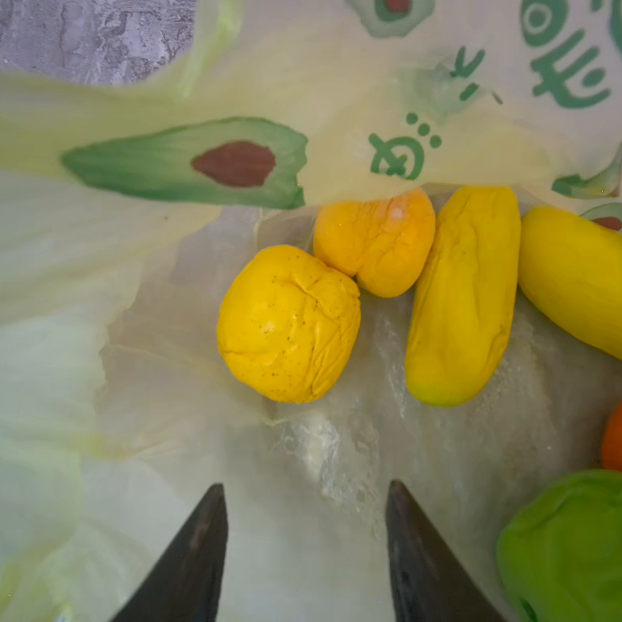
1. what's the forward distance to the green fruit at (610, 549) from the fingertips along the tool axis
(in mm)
14 mm
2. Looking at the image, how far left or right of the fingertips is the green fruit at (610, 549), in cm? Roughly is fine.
Right: 12 cm
